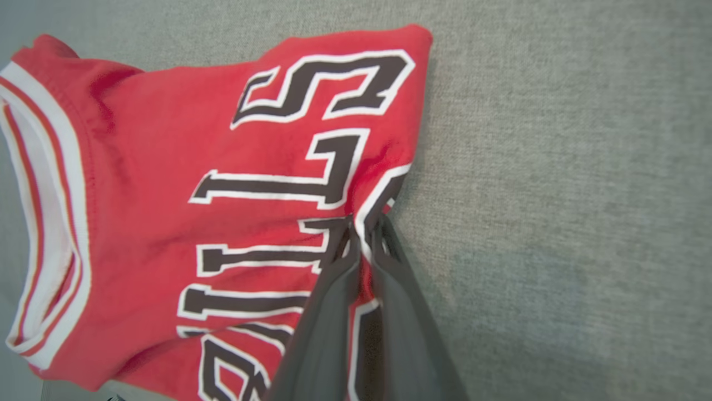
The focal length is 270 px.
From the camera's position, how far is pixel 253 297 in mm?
101

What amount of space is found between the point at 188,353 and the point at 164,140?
0.308 ft

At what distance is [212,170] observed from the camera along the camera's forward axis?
102 mm

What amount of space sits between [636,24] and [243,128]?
140 mm

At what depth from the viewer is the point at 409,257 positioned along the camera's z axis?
100 millimetres

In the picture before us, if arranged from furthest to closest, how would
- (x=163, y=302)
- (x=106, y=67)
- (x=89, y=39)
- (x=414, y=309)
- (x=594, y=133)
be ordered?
(x=89, y=39) > (x=106, y=67) > (x=163, y=302) > (x=594, y=133) > (x=414, y=309)

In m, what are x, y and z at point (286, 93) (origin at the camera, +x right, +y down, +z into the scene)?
(-0.024, -0.037, 0.097)

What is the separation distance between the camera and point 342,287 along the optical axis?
2.82 inches

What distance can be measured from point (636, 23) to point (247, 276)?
16.3 cm

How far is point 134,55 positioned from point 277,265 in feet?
0.63

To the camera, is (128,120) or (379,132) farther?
(128,120)

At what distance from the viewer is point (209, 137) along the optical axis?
0.11m

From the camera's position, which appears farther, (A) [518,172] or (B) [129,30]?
(B) [129,30]

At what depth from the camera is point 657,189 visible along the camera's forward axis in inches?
3.09

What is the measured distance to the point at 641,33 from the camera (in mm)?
85

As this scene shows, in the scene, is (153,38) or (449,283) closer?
(449,283)

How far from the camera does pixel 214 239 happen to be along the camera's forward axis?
10.7cm

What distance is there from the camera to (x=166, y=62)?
16.6cm

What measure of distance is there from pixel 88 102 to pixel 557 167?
0.20 metres

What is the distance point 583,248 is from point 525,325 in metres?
0.03

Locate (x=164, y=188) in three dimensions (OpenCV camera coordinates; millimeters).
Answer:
(-80, -4, 113)

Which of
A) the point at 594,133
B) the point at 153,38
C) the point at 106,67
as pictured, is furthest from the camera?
the point at 153,38

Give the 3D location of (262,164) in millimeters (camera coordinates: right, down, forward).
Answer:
(-32, -12, 96)
